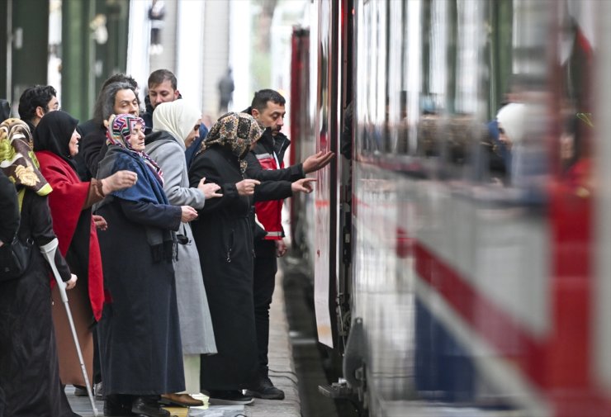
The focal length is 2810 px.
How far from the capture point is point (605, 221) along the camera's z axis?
3.46m

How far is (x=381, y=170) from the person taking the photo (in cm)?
906

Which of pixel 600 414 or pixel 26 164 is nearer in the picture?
pixel 600 414

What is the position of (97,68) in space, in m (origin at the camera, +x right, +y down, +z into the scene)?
(-3.32, -2.24, 44.84)

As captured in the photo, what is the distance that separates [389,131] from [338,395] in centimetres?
555

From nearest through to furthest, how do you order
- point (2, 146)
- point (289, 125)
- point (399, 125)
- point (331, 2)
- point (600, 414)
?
1. point (600, 414)
2. point (399, 125)
3. point (2, 146)
4. point (331, 2)
5. point (289, 125)

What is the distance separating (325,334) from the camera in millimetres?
15328

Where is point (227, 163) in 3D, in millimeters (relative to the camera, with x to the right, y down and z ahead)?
(-405, -231, 14594)

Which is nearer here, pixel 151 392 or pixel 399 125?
pixel 399 125

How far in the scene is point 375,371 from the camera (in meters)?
9.97

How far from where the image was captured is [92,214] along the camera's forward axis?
13594 millimetres

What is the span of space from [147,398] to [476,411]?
8.71 meters

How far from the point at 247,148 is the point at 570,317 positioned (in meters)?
11.0

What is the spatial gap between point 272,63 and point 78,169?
140 ft

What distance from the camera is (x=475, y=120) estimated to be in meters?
5.13

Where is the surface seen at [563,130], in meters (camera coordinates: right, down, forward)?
(0.34, -0.10, 3.74)

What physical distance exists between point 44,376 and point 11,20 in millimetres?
25065

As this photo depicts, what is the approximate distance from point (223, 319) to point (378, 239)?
5393 mm

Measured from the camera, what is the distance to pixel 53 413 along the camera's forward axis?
1265cm

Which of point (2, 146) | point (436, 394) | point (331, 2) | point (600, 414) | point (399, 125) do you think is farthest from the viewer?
point (331, 2)

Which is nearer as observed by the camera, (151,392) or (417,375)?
(417,375)

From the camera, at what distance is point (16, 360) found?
40.7 ft

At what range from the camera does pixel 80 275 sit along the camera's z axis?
13367mm
